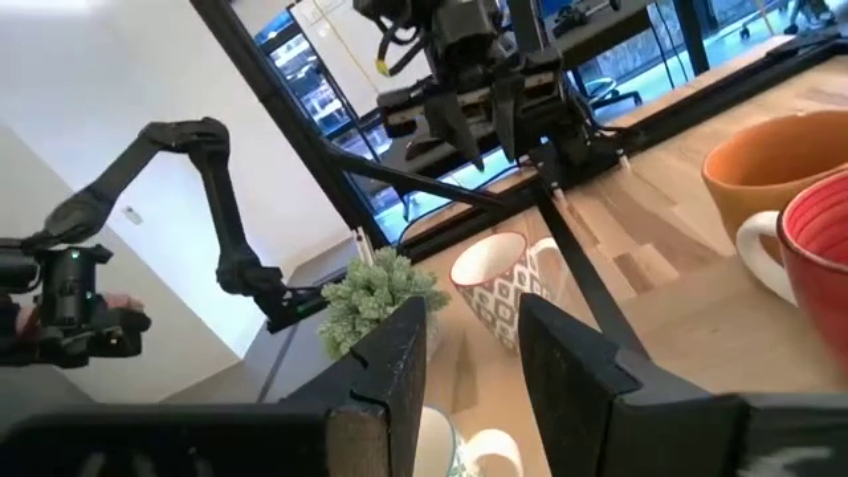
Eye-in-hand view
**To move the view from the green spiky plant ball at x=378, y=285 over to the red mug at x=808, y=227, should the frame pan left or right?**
Right.

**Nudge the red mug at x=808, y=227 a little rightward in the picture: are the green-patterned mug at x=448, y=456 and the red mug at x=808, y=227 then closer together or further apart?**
Further apart.

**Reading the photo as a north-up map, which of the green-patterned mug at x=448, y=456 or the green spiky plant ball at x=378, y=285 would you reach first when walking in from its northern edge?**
The green spiky plant ball.

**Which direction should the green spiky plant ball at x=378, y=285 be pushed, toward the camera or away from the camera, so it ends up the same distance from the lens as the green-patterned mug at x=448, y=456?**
Toward the camera.

